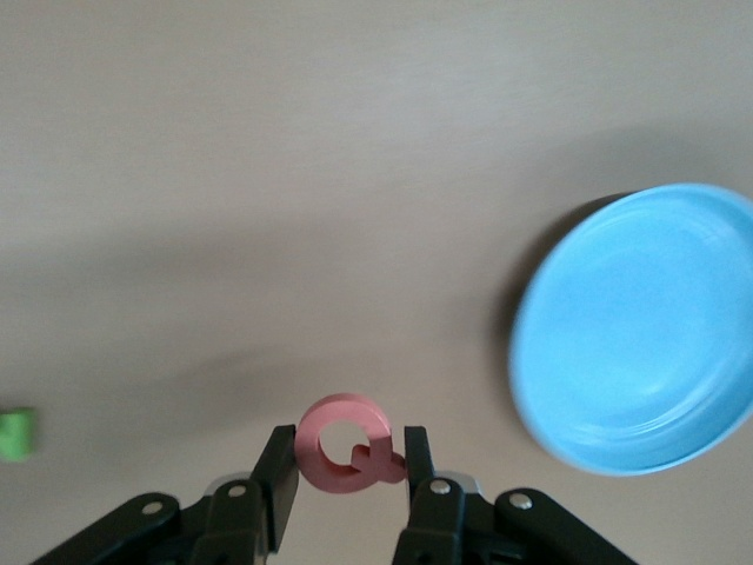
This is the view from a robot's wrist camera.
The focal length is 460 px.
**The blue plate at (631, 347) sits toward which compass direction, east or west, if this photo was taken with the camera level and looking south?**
West

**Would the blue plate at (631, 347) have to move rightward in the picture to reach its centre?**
No

